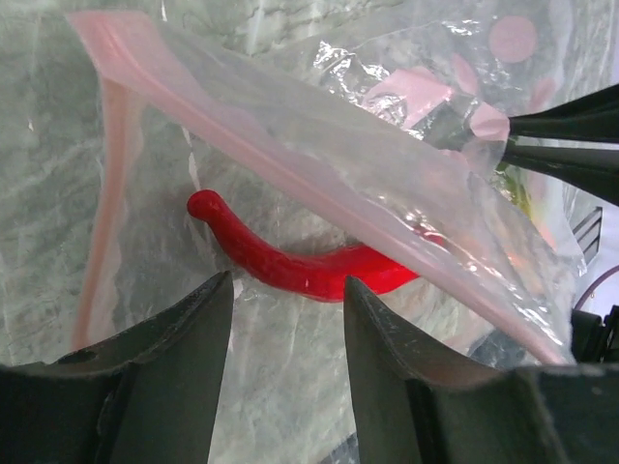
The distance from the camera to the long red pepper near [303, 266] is 18 cm.
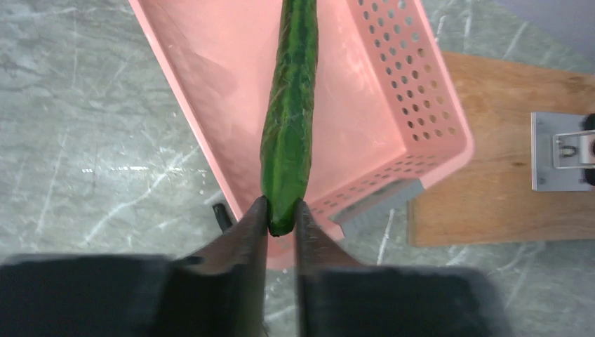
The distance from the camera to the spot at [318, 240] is 9 cm.
